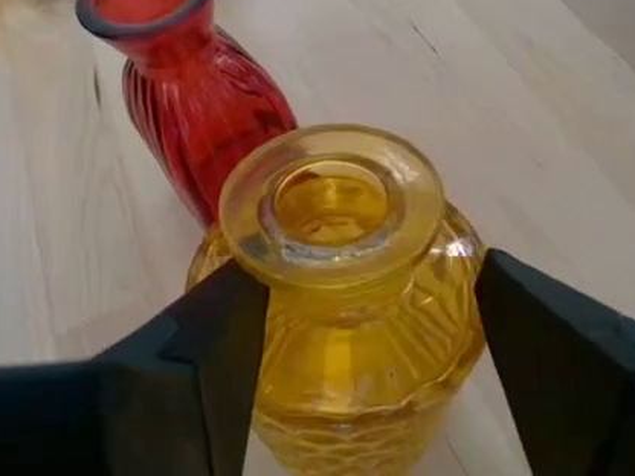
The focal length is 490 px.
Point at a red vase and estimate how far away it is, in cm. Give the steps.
Location: (205, 101)
Edges: (128, 107), (240, 47)
Apparent span = √((240 - 128)² + (107 - 47)²) = 127 px
Actual span ≈ 3.9 cm
Distance from the camera = focal length × actual span / apparent span = 490 × 3.9 / 127 = 15.0 cm
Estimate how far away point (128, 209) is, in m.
0.219
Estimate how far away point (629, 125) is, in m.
0.209
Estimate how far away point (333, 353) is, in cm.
9.5
